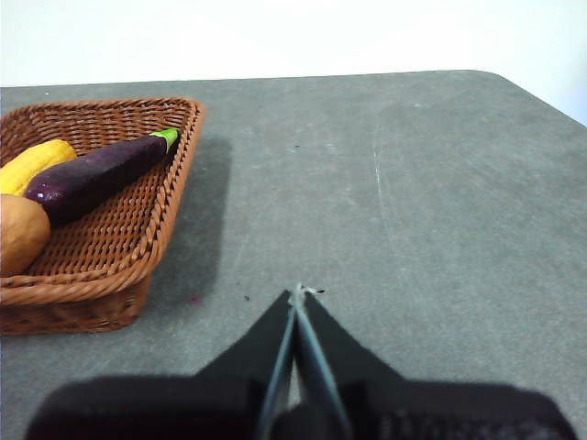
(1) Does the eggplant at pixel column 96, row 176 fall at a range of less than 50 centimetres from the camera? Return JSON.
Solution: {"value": true}
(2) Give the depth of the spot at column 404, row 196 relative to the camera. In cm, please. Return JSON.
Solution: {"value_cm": 39.6}
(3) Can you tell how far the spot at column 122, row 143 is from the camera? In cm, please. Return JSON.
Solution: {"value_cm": 39.1}
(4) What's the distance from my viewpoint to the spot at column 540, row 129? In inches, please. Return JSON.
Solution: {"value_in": 20.4}
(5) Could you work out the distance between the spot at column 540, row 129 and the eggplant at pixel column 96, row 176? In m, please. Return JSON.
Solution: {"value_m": 0.505}
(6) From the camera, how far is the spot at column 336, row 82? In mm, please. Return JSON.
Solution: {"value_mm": 682}
